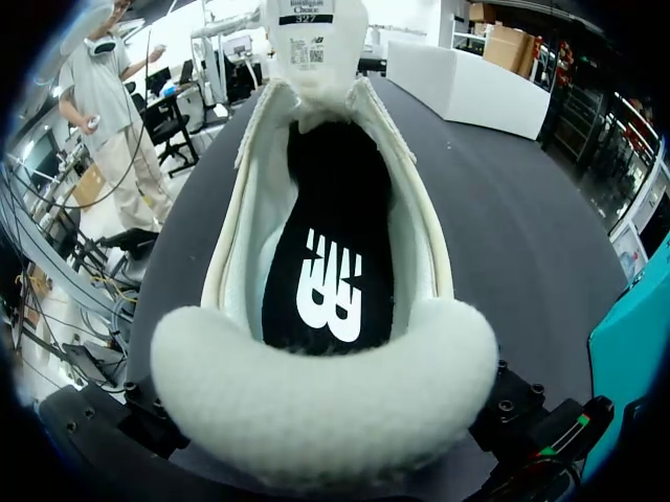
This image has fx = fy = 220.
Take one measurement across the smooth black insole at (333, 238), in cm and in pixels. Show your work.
Physical size: about 5.7 cm
Opposite edges: (282, 235), (388, 243)
Size in the image = sqrt((388 - 282)^2 + (243 - 235)^2) = 106 px
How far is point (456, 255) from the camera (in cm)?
15.3
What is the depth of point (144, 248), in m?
0.694
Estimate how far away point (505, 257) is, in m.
0.150
